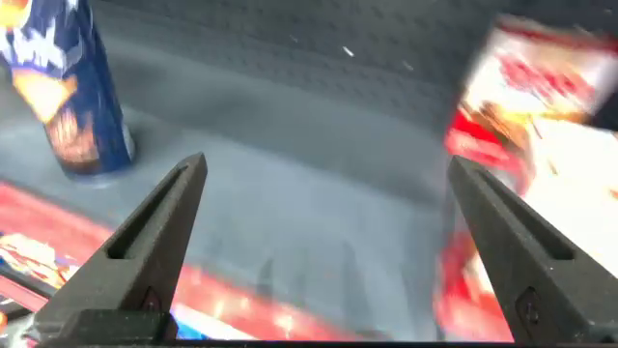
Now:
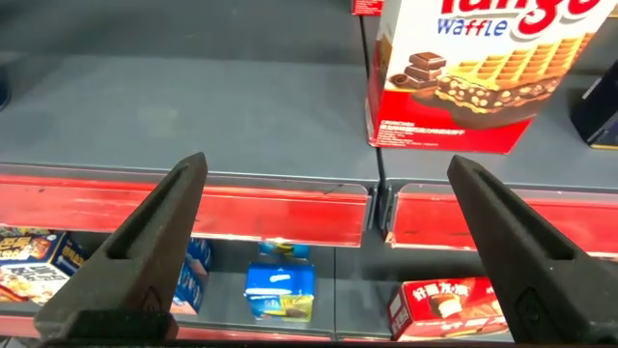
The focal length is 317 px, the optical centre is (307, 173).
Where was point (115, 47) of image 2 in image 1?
[226, 131]
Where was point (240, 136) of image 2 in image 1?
[313, 260]
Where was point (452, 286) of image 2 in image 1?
out of view
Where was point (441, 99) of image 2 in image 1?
hidden
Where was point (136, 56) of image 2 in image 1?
[241, 145]
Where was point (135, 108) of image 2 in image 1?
[228, 200]
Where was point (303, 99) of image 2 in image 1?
[379, 235]
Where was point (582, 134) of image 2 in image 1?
out of view
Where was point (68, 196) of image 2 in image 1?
hidden
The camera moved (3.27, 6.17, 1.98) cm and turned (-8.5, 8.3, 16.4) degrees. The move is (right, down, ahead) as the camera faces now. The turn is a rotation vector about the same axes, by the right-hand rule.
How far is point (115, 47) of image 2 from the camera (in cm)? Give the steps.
Same point in image 1: (226, 131)
Lens distortion: small
Without the rotation = (226, 131) rotated by (8.5, -8.3, -16.4) degrees = (156, 113)
Shift in y = 113 - 47 = 66 px
Pixels from centre = 113 - 173 = -60 px
Depth = (focal length · move down - pixels from centre · move ahead) / shift = (317 · 6.17 - (-60) · 1.98) / 66 = (1955.89 - (-118.8)) / 66 = 2074.69 / 66 = 31.4 cm
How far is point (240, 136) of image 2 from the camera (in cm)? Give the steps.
Same point in image 1: (313, 260)
Lens distortion: small
Without the rotation = (313, 260) rotated by (8.5, -8.3, -16.4) degrees = (285, 213)
Shift in y = 213 - 136 = 77 px
Pixels from centre = 213 - 173 = 40 px
Depth = (focal length · move down - pixels from centre · move ahead) / shift = (317 · 6.17 - 40 · 1.98) / 77 = (1955.89 - 79.2) / 77 = 1876.69 / 77 = 24.4 cm
